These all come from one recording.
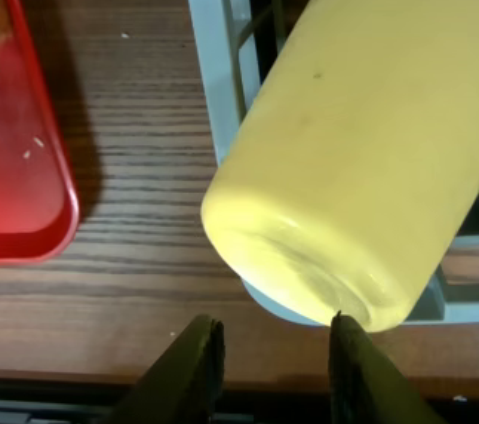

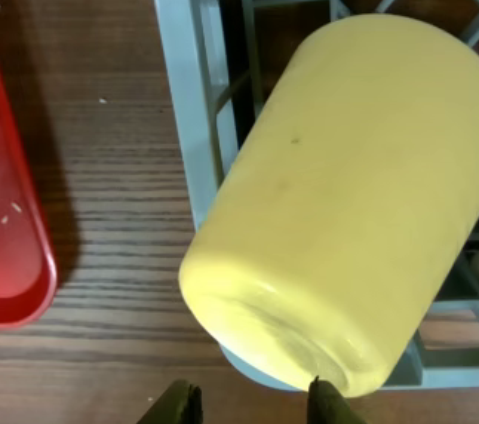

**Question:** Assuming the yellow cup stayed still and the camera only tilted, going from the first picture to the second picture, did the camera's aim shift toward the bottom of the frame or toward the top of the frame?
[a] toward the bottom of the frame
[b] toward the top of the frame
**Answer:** b

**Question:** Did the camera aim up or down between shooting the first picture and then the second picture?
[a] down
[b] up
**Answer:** b

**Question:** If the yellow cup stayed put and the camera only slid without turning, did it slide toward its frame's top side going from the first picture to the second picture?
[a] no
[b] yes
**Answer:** b

